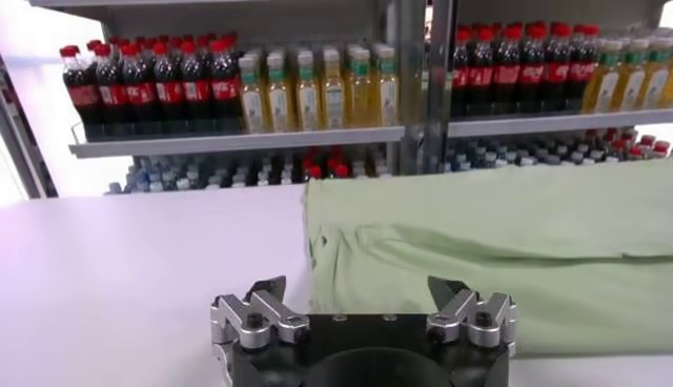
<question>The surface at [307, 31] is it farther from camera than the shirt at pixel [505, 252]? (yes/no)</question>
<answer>yes</answer>
